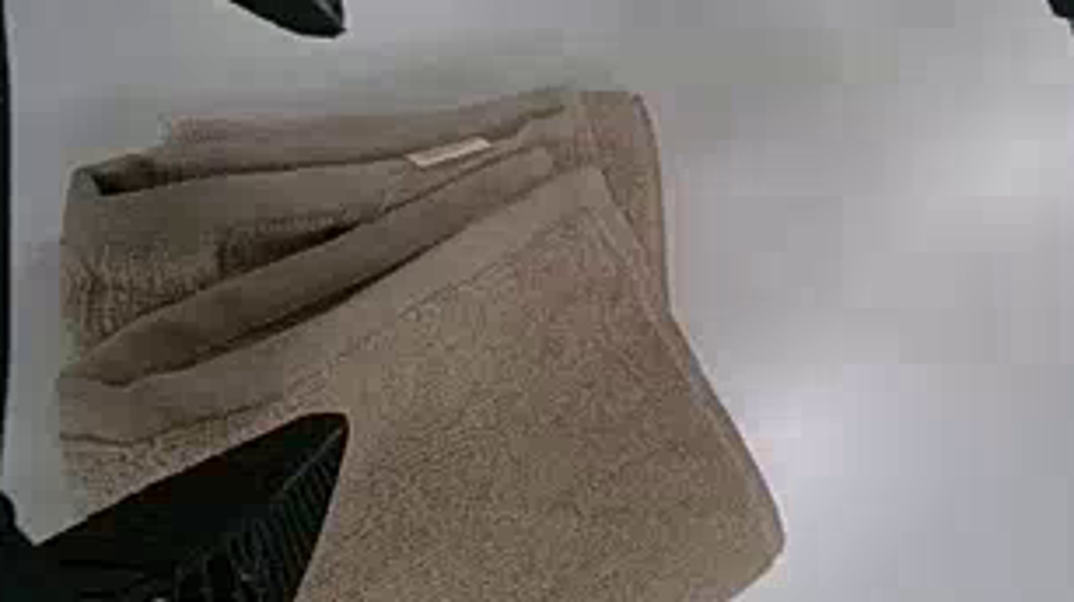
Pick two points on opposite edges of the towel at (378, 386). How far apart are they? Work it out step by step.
Real size: about 19.6 cm
Edges: (59, 416), (690, 358)
Apparent size = sqrt((690 - 59)^2 + (416 - 358)^2) = 634 px
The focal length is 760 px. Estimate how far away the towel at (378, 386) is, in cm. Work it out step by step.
Distance from the camera = focal length * real size / apparent size = 760 * 19.6 / 634 = 23.5 cm
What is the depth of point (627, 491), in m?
0.28
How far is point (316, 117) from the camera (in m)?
0.24
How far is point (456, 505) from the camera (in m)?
0.25
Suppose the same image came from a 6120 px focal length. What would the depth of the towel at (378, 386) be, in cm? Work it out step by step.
Distance from the camera = focal length * real size / apparent size = 6120 * 19.6 / 634 = 189.2 cm
